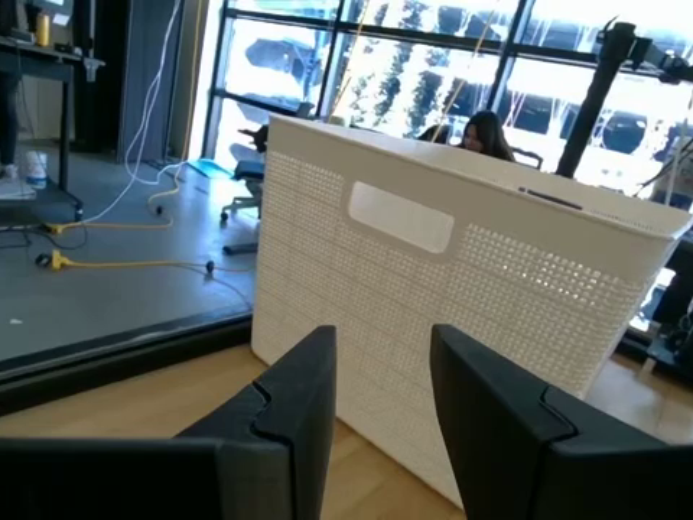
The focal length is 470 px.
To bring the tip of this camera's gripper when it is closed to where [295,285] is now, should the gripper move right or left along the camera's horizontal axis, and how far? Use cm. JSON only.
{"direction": "left", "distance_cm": 4.7}

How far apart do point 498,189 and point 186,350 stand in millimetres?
285

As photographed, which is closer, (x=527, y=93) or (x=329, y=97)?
(x=527, y=93)

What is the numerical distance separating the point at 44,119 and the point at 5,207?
1.21 m

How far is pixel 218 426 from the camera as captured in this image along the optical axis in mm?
59

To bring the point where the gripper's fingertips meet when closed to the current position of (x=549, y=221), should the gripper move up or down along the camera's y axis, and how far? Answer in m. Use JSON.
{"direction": "up", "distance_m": 0.039}

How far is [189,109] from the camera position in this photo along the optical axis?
459.9 centimetres

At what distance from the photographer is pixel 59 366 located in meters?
0.32

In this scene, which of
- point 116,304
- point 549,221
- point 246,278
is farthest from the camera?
point 246,278

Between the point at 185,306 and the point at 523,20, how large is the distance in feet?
8.85

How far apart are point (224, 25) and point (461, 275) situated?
5010 millimetres

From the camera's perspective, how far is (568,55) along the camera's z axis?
2865 millimetres

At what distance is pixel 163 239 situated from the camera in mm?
2950

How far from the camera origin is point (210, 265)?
8.922 ft

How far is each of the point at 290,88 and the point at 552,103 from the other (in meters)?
2.26

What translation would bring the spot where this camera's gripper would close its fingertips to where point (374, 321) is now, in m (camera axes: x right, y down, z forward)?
(0.012, 0.022, 0.213)

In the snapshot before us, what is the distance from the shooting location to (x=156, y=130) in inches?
174.64

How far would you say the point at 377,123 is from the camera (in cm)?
372.6

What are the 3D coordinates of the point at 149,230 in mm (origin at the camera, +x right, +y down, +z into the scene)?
(-1296, -194, 3026)

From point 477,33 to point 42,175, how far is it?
2985 millimetres

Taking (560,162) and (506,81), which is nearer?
(560,162)

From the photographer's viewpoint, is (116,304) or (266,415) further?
(116,304)

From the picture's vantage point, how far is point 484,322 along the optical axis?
0.27 metres

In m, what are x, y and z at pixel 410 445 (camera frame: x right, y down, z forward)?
(0.045, 0.130, 0.326)

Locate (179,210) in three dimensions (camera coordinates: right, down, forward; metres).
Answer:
(-1.285, -0.383, 3.556)

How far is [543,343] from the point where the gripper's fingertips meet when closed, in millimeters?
176

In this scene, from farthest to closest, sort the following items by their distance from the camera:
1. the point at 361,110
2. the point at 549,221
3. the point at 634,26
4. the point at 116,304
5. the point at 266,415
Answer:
the point at 361,110 → the point at 116,304 → the point at 634,26 → the point at 549,221 → the point at 266,415
